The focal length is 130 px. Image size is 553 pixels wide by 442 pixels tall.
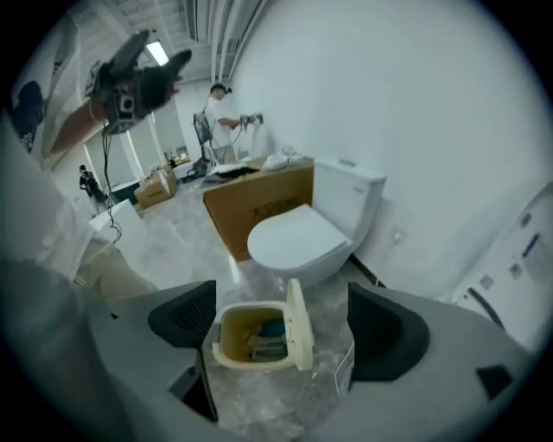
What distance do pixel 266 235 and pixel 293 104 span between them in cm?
108.9

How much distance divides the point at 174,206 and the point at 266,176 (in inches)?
86.52

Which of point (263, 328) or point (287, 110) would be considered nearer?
point (263, 328)

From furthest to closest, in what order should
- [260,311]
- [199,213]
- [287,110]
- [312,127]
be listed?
[199,213], [287,110], [312,127], [260,311]

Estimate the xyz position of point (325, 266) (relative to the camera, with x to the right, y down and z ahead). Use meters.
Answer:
(0.239, 0.227, 0.604)

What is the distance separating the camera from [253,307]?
15.52 inches

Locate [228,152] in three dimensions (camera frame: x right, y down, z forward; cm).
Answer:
(-63.3, -89.3, 153.8)

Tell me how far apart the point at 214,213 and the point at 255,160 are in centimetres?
59.2

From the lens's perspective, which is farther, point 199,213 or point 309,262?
point 199,213

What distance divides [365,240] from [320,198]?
1.271 feet

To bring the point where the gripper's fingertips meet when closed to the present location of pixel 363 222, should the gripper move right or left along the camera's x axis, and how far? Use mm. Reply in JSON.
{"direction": "right", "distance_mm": 383}

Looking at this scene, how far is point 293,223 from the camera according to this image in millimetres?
683

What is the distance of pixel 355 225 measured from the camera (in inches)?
20.45

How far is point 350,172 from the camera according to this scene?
0.460m

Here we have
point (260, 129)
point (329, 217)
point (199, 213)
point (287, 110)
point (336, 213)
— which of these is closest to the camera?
point (336, 213)

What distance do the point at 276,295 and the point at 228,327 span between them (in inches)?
17.11

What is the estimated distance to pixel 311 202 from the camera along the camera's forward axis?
92.1cm

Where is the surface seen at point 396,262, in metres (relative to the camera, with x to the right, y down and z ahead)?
(0.625, 0.218, 0.526)

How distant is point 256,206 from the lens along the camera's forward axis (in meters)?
0.785

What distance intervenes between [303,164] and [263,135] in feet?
3.428

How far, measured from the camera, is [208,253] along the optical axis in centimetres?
109.5

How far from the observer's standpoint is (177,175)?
3185 millimetres

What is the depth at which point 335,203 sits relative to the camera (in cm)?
59.9

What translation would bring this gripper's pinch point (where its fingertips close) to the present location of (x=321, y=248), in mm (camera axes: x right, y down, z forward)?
(197, 65, 424)

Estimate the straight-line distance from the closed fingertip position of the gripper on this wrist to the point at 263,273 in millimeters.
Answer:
875

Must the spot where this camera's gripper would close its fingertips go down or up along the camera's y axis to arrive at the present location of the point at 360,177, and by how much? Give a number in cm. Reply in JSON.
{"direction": "up", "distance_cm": 21.4}

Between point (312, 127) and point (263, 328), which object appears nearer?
point (263, 328)
